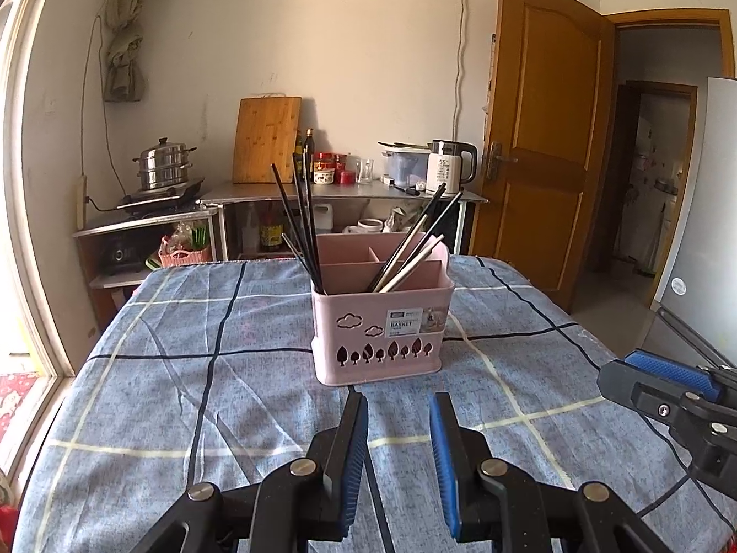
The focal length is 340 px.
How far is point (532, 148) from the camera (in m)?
1.42
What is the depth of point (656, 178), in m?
2.74
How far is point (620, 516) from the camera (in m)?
0.06
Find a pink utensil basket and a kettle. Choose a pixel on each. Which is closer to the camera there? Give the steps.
Pink utensil basket: at (367, 335), depth ≈ 34.9 cm
Kettle: at (444, 166), depth ≈ 128.6 cm
Compare the depths: 34.9 < 128.6
Closer to the camera: pink utensil basket
